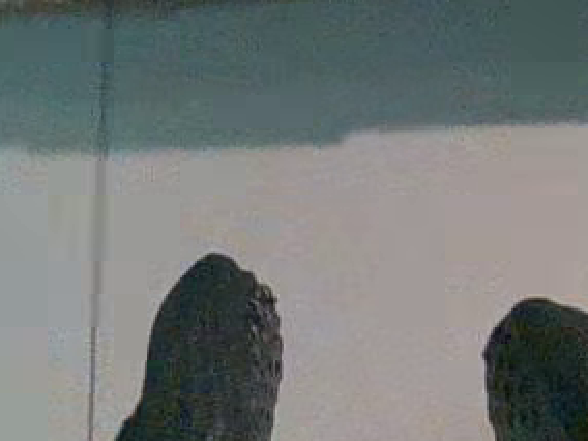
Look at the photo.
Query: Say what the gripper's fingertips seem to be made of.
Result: They seem to be made of a dark, textured rubber or plastic.
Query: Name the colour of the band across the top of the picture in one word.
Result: Teal
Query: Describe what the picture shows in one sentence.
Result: Two dark, rounded gripper fingertips reach up from the bottom edge over a plain pale surface, with a blue-green band across the top and a thin dark line running down the left side.
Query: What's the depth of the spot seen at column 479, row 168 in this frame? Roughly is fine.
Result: 68 centimetres
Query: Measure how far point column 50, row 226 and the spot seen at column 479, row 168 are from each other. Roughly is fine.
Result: 36 centimetres
